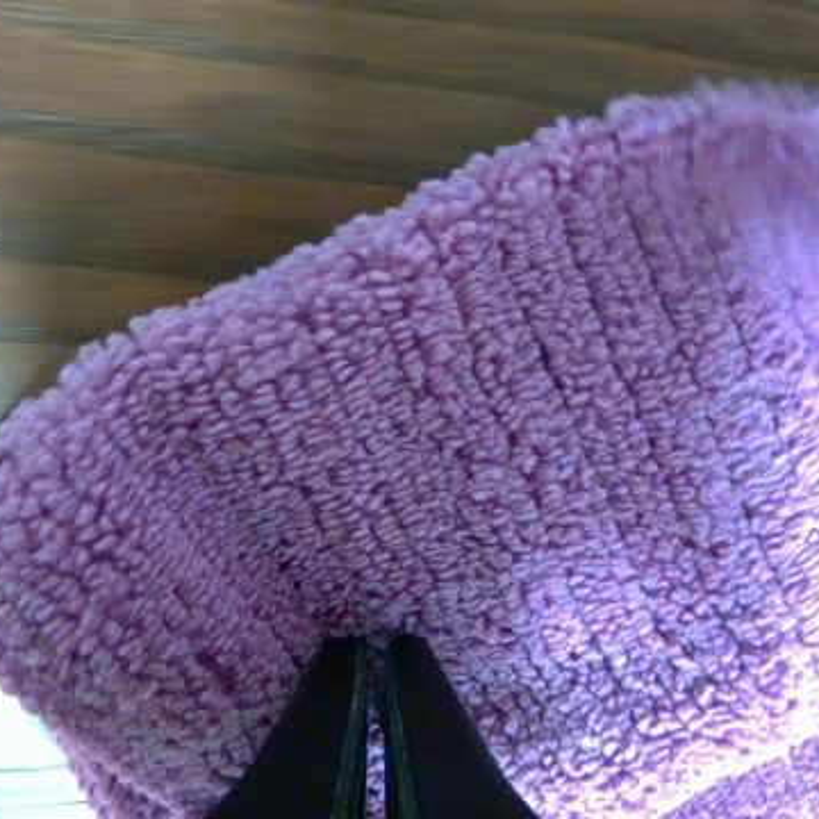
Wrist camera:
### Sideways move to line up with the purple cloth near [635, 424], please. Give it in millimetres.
29mm right.

